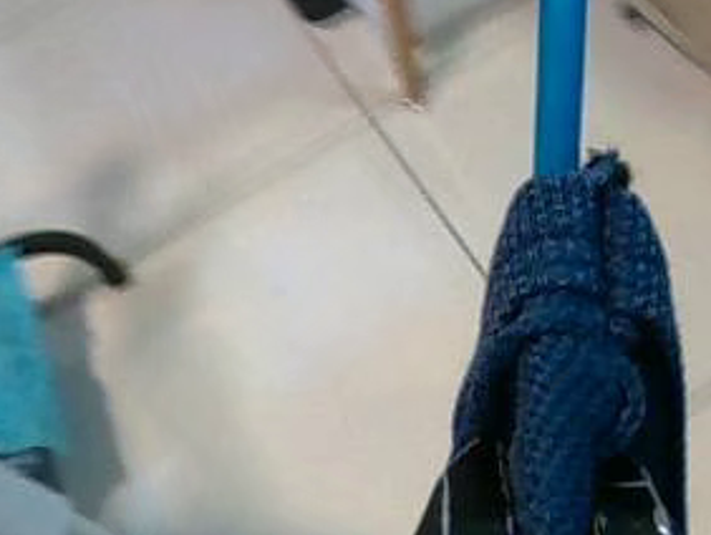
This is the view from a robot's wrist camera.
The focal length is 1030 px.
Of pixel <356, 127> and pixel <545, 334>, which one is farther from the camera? Pixel <356, 127>
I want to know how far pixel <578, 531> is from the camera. 79 mm
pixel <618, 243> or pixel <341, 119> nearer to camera Pixel <618, 243>
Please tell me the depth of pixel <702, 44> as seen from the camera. 1254 mm
